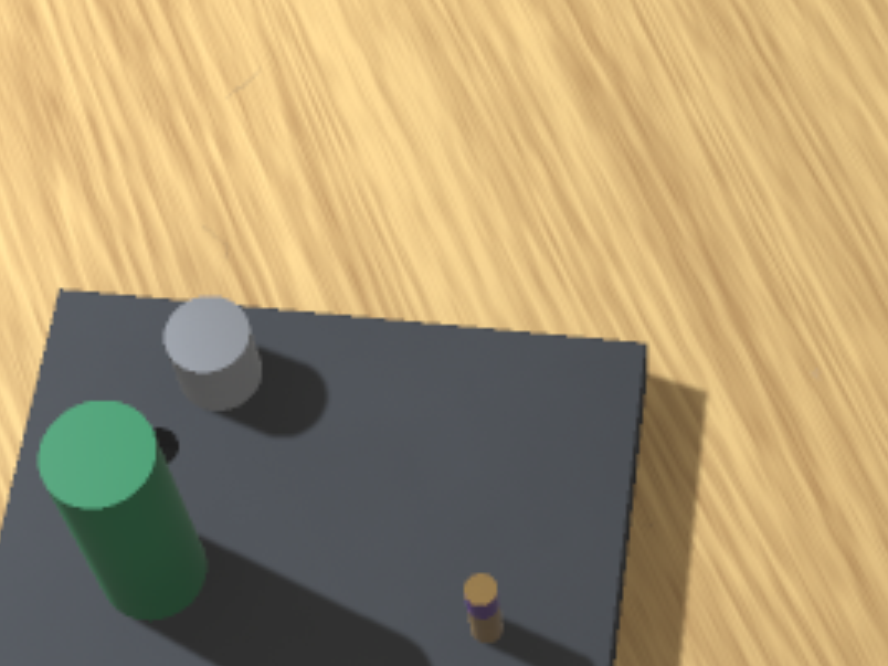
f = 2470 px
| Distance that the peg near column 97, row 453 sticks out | 6.4 cm |
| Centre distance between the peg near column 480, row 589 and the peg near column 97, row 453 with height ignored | 7.5 cm |
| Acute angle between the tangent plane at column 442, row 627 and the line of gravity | 90 deg |
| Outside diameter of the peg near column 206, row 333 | 1.9 cm |
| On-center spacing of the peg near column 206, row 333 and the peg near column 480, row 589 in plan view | 8.8 cm |
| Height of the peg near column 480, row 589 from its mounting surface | 2.4 cm |
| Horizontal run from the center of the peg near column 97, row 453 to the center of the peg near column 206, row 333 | 4.9 cm |
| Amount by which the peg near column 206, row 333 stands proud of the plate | 2.0 cm |
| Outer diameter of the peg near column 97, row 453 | 2.3 cm |
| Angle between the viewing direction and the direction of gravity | 27 deg |
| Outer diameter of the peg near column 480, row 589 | 0.7 cm |
